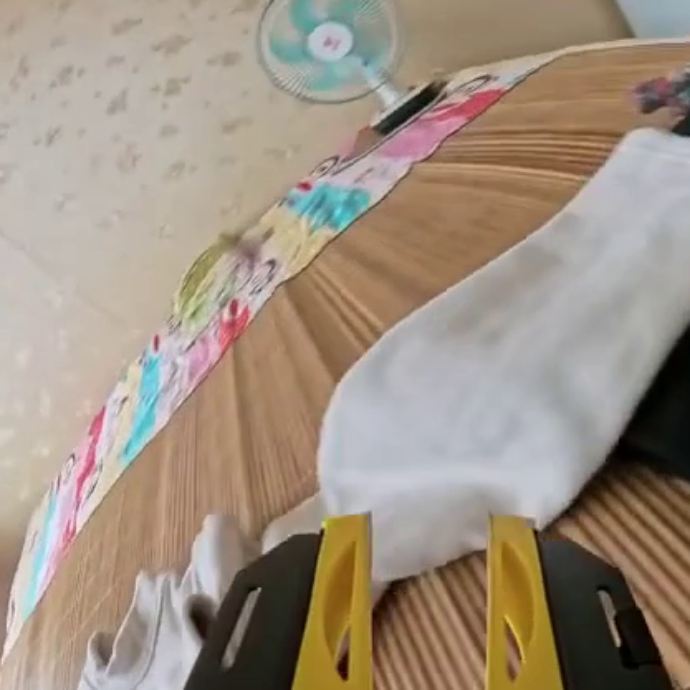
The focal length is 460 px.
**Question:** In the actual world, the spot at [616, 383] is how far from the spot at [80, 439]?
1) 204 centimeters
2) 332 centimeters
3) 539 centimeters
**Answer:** 1

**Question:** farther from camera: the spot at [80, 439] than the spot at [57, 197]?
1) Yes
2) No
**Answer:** 1

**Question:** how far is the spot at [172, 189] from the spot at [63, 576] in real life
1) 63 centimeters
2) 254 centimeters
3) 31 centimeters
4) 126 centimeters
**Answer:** 4

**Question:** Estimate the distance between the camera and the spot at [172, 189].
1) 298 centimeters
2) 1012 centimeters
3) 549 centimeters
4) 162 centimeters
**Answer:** 4

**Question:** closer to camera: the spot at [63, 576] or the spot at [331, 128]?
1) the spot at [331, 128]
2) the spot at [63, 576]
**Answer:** 2

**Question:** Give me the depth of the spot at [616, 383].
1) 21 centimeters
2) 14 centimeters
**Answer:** 1

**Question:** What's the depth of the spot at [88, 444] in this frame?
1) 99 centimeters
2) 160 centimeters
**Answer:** 2

